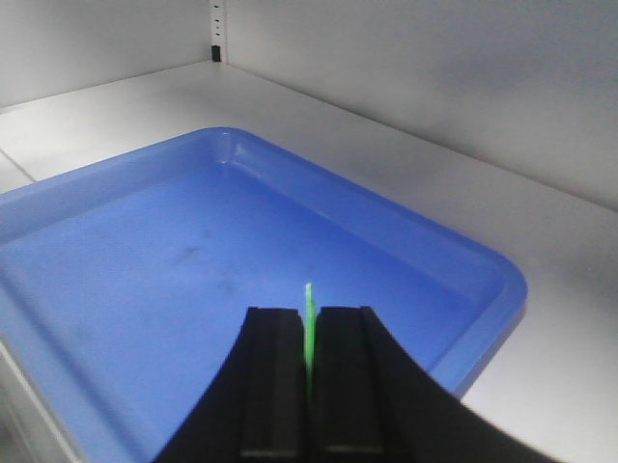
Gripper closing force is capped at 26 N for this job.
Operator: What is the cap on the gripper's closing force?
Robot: The closing force is capped at 26 N.
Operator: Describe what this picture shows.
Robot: A dark gripper with a thin green strip between its fingers is positioned over an empty blue tray on a pale surface, with light walls behind.
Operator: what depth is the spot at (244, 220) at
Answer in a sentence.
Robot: I'd say 39.0 cm.
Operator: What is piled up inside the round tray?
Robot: The tray isn't round; it is rectangular with rounded corners, and nothing is piled up in it.
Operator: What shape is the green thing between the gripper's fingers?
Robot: A thin, narrow strip
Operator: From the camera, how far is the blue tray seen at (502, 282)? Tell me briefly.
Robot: About 30.3 cm.
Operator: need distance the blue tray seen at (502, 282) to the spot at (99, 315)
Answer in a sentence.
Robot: The distance is about 25.0 cm.
